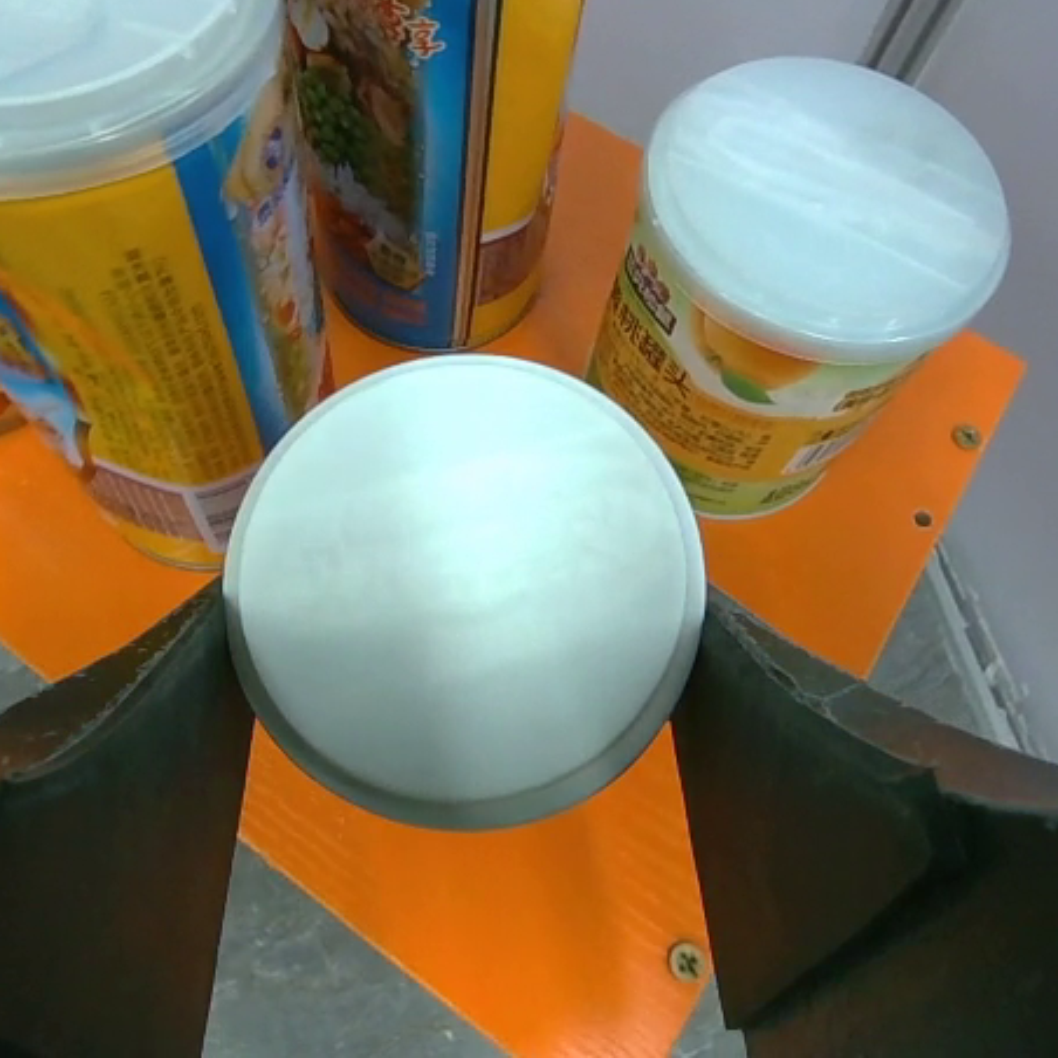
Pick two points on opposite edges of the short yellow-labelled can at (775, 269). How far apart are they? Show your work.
True size ≈ 7.2 cm
Edges: (647, 148), (899, 386)
Size in the image = √((899 − 647)² + (386 − 148)²) = 347 px
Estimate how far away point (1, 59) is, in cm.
10.6
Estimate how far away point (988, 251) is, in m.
0.18
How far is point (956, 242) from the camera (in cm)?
17.6
